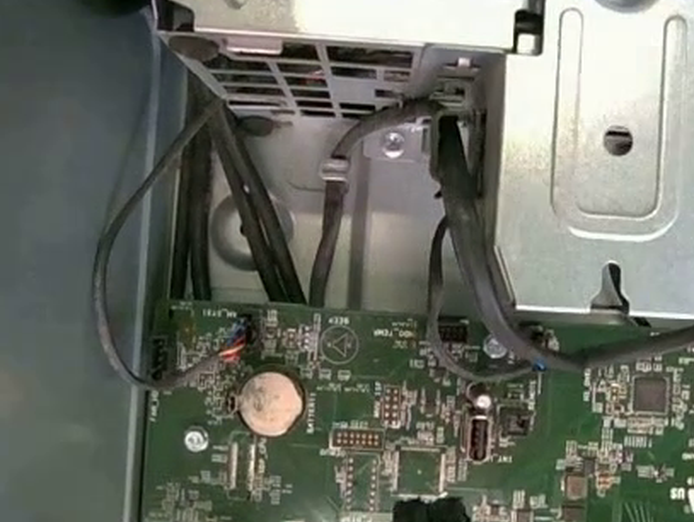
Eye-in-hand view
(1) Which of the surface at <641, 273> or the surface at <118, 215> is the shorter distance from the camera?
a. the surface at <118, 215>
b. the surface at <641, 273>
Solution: b
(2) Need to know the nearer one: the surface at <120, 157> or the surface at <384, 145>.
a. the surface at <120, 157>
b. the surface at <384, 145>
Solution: a
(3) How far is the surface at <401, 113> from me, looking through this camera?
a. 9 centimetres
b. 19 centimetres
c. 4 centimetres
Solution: b
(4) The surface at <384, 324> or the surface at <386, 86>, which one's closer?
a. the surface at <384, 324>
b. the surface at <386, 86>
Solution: b
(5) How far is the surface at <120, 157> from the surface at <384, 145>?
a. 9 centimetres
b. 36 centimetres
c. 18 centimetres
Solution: a
